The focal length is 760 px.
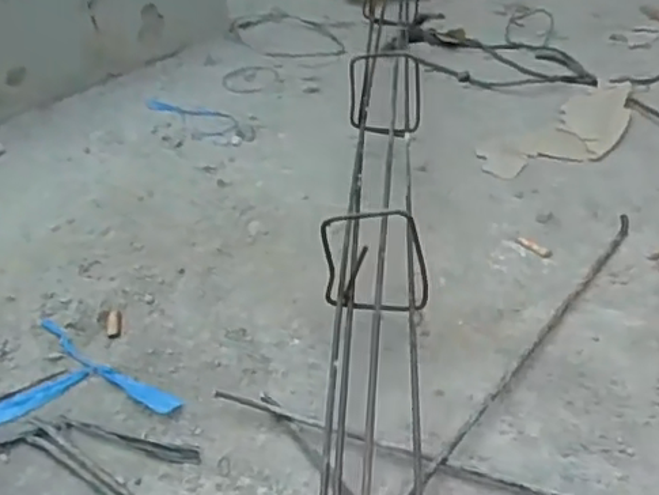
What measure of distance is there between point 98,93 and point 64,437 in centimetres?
62.8

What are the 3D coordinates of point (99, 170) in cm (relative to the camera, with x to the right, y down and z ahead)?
(-28.1, -9.4, 93.2)

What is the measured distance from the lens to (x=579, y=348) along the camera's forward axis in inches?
25.14

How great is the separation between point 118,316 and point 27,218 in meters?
0.238

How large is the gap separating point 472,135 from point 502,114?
0.069 m

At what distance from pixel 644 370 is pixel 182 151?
0.599m

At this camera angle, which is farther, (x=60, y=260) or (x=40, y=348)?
(x=60, y=260)

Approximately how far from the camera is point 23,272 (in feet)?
2.596

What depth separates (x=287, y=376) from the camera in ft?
2.112

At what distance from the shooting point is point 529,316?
67.8 centimetres

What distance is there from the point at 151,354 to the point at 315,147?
0.361m

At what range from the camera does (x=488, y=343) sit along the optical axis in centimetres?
65.0

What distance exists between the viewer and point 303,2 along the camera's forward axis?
1334mm

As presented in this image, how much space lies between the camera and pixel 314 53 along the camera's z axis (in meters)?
1.163

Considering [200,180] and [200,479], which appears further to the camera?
[200,180]

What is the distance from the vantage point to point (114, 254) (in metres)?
0.798

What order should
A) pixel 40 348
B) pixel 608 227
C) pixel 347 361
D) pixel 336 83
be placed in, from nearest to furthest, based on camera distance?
pixel 347 361 → pixel 40 348 → pixel 608 227 → pixel 336 83

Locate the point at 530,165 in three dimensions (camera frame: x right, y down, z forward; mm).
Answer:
(228, -93, 863)

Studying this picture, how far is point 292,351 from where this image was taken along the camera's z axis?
664mm

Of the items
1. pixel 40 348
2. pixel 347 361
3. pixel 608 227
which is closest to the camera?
pixel 347 361

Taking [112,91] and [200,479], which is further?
[112,91]

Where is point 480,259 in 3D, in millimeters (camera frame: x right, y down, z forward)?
(150, 11, 757)

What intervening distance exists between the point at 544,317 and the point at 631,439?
14.3cm
